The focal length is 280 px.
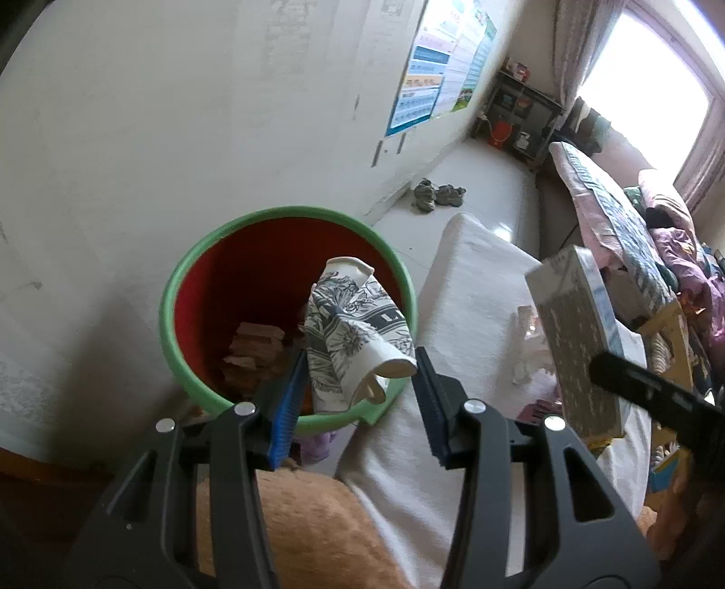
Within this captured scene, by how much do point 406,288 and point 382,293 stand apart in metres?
0.142

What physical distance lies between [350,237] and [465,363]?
0.187 m

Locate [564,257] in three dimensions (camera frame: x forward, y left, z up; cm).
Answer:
(11.8, -10.7, 1.5)

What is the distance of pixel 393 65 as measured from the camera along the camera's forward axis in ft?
1.575

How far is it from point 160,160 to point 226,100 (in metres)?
0.102

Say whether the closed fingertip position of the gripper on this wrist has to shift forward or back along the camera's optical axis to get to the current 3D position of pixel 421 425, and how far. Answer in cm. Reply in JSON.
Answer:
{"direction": "forward", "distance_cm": 9.1}

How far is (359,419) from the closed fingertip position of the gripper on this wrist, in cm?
10.7

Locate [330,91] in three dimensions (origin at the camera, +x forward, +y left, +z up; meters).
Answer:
(0.385, 0.052, 0.325)

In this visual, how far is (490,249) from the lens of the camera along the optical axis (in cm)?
39.1

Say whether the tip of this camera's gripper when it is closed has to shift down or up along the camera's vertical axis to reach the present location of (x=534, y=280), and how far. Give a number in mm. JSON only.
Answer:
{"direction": "up", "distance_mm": 38}

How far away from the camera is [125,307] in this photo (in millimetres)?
261

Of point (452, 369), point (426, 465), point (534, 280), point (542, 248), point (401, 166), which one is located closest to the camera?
point (534, 280)

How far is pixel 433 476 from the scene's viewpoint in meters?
0.194

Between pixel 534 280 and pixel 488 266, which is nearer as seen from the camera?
pixel 534 280

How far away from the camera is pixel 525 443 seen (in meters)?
0.060

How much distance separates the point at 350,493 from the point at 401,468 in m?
0.050

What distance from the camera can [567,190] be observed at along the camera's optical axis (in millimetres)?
1069

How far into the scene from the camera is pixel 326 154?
0.504 metres

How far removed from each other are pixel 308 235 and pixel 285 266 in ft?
0.193

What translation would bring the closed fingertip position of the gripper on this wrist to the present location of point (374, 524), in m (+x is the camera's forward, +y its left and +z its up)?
(0.023, -0.010, -0.147)

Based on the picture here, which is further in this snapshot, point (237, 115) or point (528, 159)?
point (528, 159)

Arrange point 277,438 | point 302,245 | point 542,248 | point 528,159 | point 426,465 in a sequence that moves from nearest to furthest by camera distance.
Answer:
point 277,438 → point 426,465 → point 302,245 → point 542,248 → point 528,159

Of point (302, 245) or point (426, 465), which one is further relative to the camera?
point (302, 245)

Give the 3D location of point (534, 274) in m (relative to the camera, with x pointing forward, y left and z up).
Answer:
(0.134, -0.096, 0.006)

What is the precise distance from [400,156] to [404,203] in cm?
31.0

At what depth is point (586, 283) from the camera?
0.107 m

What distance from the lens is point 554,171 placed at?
150.4cm
